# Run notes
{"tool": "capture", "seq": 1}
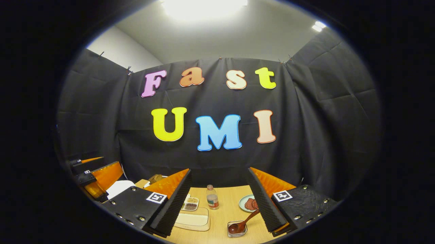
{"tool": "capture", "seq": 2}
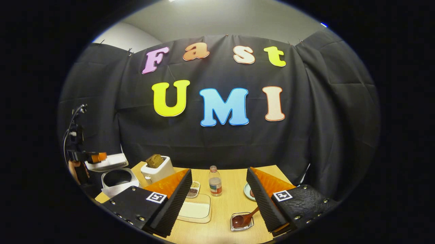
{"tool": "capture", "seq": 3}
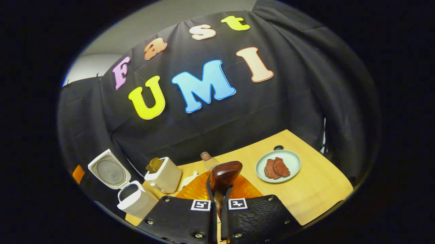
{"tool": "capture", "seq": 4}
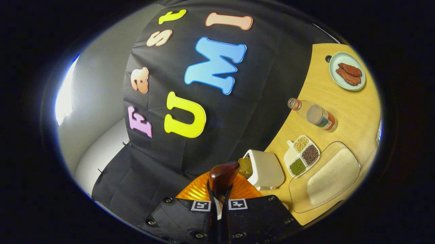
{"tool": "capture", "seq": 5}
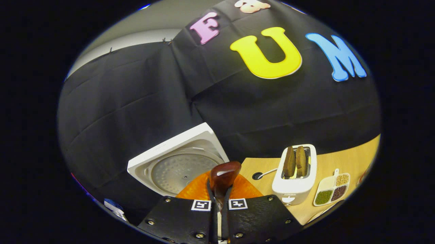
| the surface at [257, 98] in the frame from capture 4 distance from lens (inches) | 22.3 |
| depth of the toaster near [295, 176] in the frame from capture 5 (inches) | 8.4 |
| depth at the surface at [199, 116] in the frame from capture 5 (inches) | 29.3 |
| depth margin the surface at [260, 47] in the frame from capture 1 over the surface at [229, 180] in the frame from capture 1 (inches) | 31.4 |
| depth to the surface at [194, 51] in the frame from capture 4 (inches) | 19.8 |
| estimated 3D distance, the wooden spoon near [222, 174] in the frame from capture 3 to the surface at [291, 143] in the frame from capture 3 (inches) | 22.4 |
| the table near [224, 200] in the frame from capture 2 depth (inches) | 16.8 |
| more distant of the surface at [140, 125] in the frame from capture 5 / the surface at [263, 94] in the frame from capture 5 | surface at [140, 125] in the frame from capture 5 |
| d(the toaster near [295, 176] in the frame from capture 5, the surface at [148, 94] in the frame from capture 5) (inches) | 39.4 |
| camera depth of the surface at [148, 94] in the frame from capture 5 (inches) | 27.7 |
